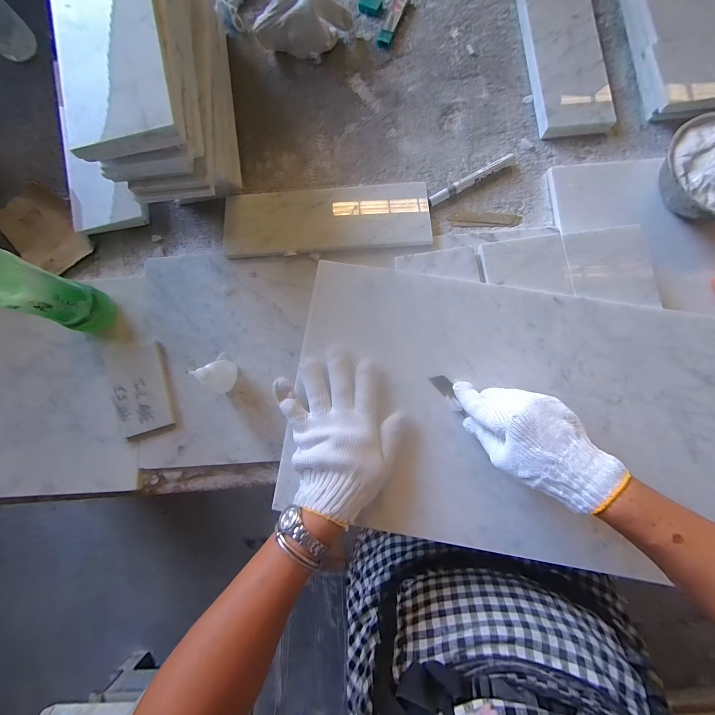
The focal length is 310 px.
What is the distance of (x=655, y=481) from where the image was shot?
0.336 meters

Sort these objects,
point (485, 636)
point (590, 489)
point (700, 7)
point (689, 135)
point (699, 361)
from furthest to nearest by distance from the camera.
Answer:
point (700, 7)
point (689, 135)
point (699, 361)
point (485, 636)
point (590, 489)

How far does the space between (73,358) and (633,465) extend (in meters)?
0.713

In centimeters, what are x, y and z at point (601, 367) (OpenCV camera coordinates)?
(28.5, 1.2, 36.1)

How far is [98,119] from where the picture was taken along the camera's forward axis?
286 millimetres

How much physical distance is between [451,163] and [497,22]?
255 millimetres

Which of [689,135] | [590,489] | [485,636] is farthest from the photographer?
[689,135]

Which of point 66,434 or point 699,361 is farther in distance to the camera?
point 66,434

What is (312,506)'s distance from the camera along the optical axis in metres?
0.308

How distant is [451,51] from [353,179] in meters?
0.273

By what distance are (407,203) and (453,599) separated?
0.514 m

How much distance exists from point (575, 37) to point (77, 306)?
2.648 ft

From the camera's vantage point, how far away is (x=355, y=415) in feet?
1.108

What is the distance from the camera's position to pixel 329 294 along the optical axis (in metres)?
0.377

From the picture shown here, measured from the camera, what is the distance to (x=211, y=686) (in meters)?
0.229

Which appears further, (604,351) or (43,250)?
(43,250)

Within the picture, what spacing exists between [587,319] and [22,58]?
36.65 inches

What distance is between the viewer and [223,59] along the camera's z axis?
1.552ft

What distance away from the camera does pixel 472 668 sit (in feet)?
1.014

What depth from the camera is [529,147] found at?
0.475 meters

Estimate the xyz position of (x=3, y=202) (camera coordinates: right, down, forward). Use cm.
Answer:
(-51.2, -22.4, 44.7)

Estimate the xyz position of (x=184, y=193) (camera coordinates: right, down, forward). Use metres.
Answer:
(-0.220, -0.209, 0.394)

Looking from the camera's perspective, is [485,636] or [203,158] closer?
[485,636]
